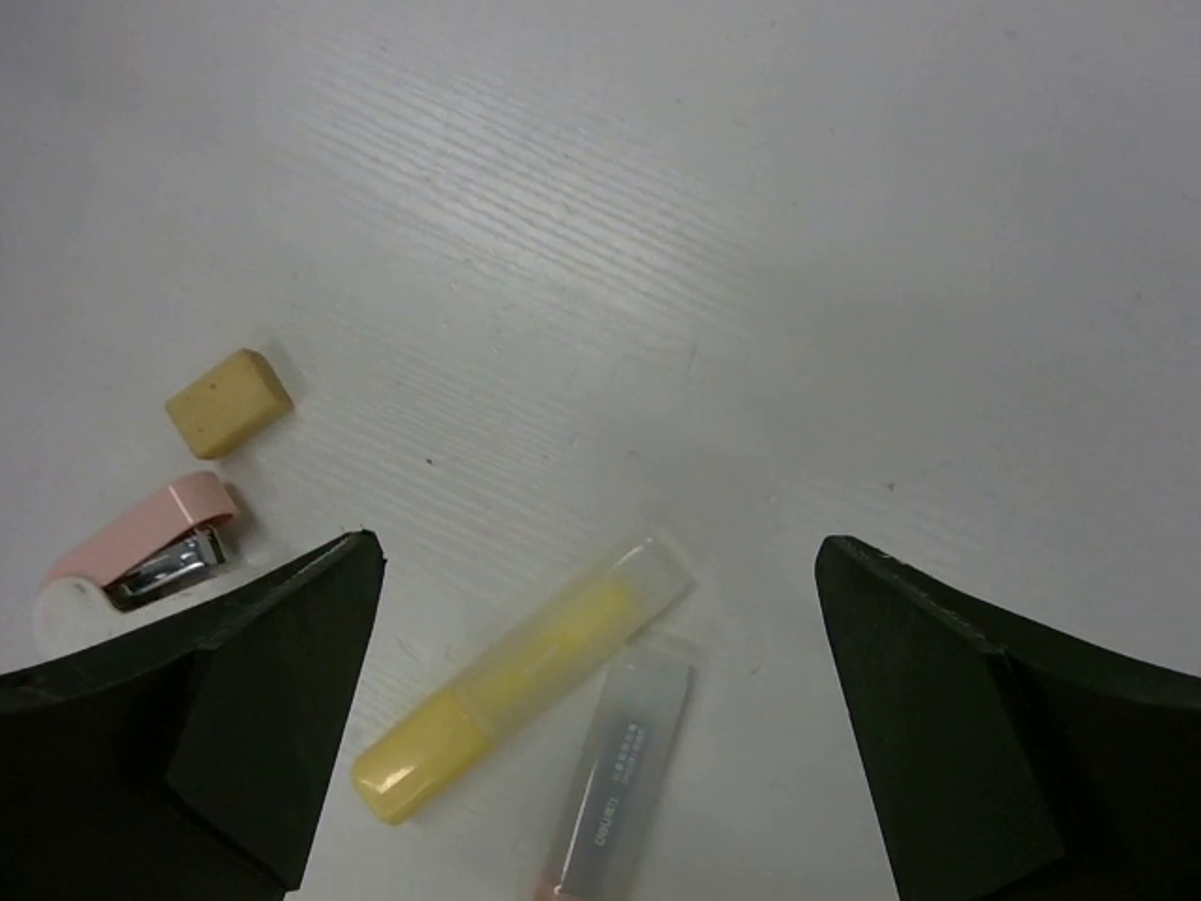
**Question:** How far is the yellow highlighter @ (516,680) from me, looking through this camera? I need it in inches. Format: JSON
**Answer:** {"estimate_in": 8.5}

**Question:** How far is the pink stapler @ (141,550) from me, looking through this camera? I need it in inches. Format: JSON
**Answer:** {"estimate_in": 8.6}

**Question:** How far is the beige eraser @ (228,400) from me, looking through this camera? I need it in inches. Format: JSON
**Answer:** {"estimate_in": 9.0}

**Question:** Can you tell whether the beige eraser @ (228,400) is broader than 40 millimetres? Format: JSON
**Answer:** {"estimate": false}

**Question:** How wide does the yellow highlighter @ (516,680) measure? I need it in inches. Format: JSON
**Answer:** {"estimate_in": 1.0}

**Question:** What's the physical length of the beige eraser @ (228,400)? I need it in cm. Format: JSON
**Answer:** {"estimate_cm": 3.5}

